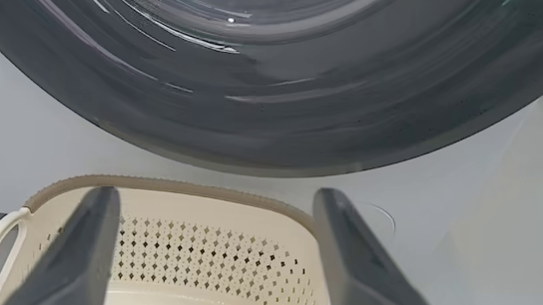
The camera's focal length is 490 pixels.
The camera sees the spot at [42, 195] at a depth of 39 centimeters.
Between the spot at [523, 254] and the spot at [37, 5], the one more in the foreground is the spot at [37, 5].
The camera is separated from the spot at [222, 20] by 36 centimeters.
Of the spot at [20, 201] and the spot at [12, 45], nearest the camera position is the spot at [12, 45].
The estimated depth of the spot at [289, 273] from the camera is 47 centimeters.
